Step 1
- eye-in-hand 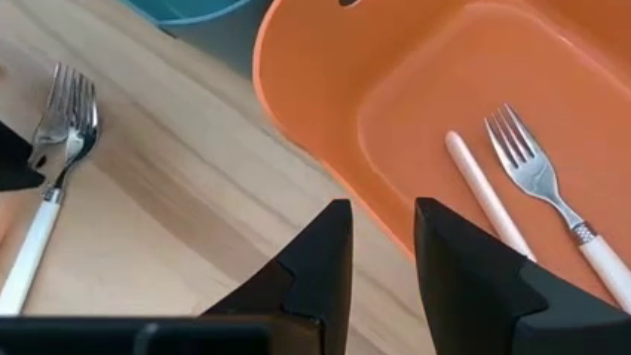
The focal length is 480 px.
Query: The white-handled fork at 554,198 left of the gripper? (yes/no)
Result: no
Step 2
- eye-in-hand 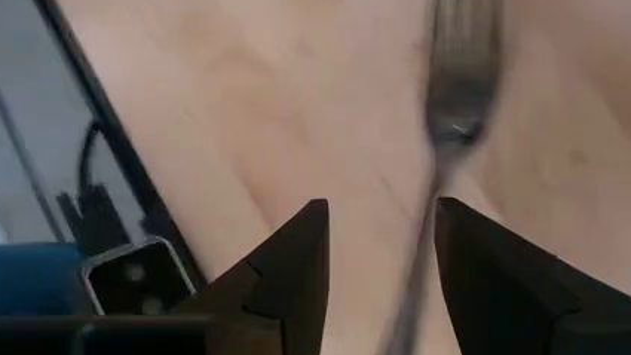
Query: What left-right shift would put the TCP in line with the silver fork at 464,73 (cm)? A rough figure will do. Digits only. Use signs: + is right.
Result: 3
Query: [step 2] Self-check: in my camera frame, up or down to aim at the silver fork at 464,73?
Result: up
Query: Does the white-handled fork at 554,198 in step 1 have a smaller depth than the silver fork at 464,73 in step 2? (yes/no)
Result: no
